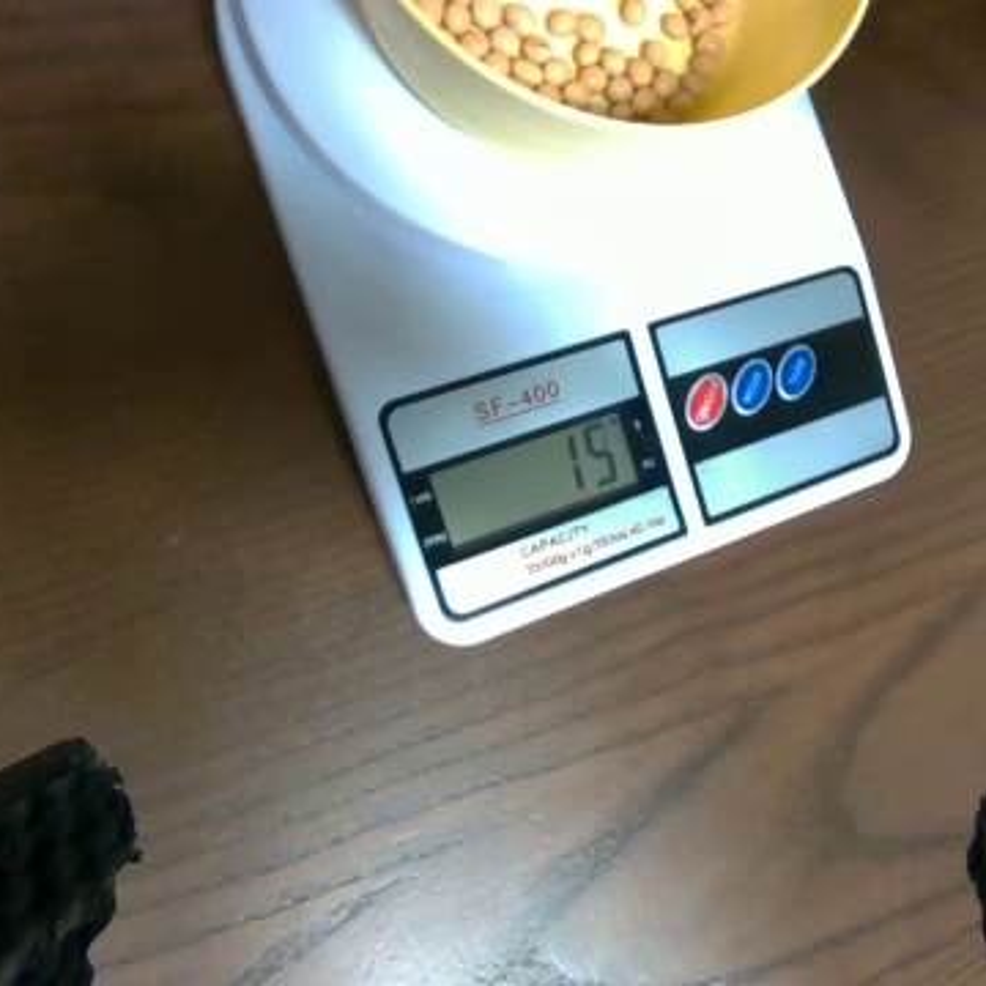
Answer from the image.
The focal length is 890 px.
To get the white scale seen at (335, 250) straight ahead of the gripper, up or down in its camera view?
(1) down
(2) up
2
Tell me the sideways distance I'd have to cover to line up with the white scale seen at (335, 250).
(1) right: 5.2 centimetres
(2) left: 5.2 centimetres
2
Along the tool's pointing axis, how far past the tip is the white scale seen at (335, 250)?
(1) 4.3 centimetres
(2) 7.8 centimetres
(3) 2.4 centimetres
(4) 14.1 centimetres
4
